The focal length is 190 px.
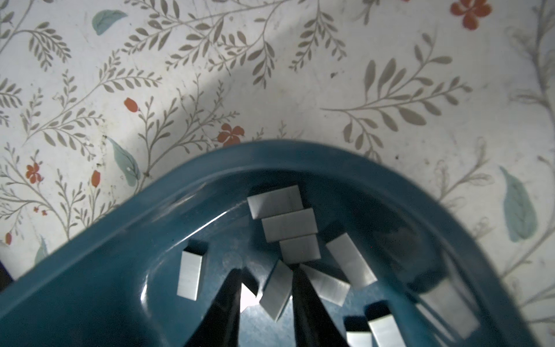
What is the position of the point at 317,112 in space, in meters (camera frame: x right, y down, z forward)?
(0.027, -0.028, 0.103)

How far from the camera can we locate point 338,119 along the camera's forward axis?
0.334ft

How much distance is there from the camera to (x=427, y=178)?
0.322 feet

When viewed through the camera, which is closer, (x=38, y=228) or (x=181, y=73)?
(x=181, y=73)

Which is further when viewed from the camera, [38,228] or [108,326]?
[38,228]

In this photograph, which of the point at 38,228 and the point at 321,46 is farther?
the point at 38,228

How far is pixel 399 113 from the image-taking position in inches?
3.84

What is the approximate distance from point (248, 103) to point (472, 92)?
0.359ft

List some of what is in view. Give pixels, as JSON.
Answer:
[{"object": "blue tray", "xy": [300, 153]}]

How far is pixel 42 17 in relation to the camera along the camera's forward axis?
12.0cm

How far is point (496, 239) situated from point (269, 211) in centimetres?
11.3

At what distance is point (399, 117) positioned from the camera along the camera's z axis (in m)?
0.10

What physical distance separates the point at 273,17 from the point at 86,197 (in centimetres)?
15.4

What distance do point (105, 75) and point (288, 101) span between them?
11.1cm

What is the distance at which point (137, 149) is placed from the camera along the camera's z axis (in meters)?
0.12

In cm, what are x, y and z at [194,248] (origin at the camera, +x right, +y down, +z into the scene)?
(-4.1, 4.3, 11.2)

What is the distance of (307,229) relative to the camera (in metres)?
0.10

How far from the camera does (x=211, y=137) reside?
0.11 m
